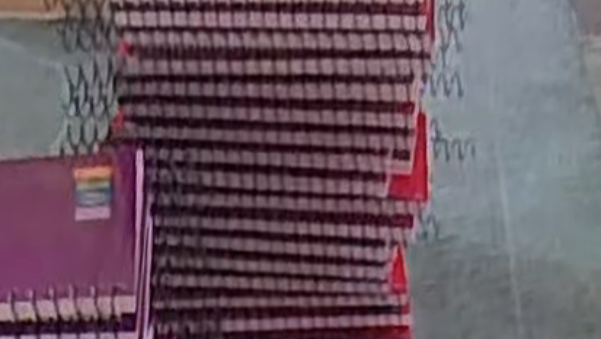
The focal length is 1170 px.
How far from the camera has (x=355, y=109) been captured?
0.510 metres

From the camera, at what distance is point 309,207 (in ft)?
1.756

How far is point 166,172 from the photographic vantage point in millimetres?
532

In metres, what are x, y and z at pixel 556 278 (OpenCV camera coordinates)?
(0.134, 0.057, 0.622)

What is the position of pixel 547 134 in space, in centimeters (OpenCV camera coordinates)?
(15.5, -2.2, 75.1)

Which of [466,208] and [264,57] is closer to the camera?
[264,57]

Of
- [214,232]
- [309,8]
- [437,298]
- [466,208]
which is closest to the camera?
[309,8]

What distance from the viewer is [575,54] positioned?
2.763 ft

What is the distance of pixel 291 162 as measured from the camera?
525 mm

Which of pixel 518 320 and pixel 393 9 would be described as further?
pixel 518 320

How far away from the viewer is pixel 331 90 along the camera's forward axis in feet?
1.660

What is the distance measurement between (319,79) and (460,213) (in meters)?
0.199

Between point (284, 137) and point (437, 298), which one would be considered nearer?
point (284, 137)

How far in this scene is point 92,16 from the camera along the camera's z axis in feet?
1.593

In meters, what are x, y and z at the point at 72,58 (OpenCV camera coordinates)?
(-0.098, -0.047, 0.499)

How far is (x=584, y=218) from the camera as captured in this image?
67.2 cm

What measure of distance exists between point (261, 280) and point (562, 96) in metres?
0.312

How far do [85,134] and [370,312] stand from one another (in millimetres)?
163

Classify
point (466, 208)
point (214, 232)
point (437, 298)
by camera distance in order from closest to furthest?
point (214, 232) → point (437, 298) → point (466, 208)

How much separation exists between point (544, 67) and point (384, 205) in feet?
1.048

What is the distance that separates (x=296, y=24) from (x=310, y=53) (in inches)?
0.59

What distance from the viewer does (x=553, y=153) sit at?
73.3 cm
